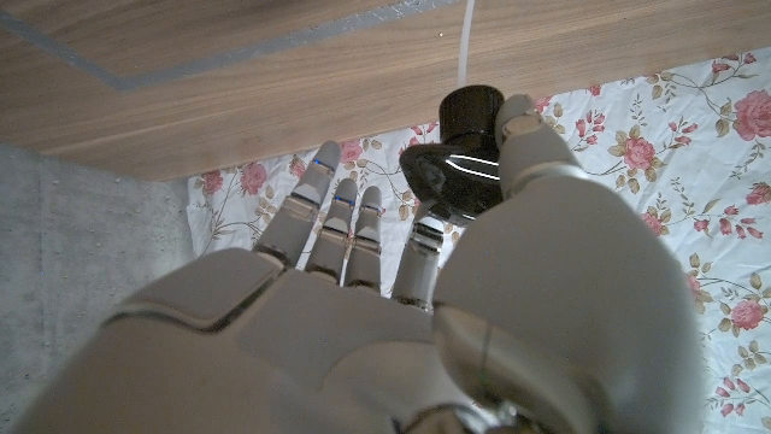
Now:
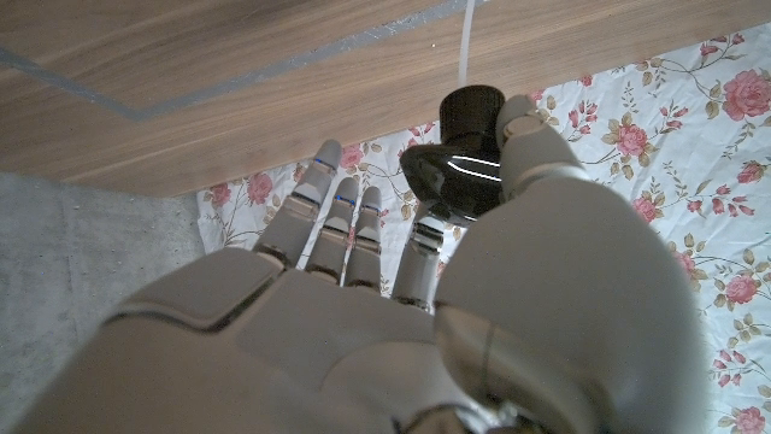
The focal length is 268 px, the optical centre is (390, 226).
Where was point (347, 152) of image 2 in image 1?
[346, 147]
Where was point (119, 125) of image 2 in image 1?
[102, 95]
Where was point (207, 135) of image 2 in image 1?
[199, 115]
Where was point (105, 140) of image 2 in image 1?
[87, 110]
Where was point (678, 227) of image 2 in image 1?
[684, 246]
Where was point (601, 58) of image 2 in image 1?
[611, 67]
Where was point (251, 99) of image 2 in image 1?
[245, 78]
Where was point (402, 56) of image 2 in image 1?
[408, 43]
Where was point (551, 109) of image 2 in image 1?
[557, 116]
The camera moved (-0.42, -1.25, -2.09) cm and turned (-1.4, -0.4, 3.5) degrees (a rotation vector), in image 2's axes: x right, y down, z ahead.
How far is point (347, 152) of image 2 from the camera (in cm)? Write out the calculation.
Match in image 1: (346, 147)
Lens distortion: small
Corrected for the turn = (346, 147) rotated by (1.4, 0.4, -3.5) degrees = (343, 143)
Shift in y = 143 − 152 = -9 px, too small to triangulate
Depth by eye ≈ 55.9 cm
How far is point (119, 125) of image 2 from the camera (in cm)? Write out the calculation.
Match in image 1: (102, 95)
Lens distortion: small, but non-square pixels can throw off triangulation
Depth by eye ≈ 32.3 cm
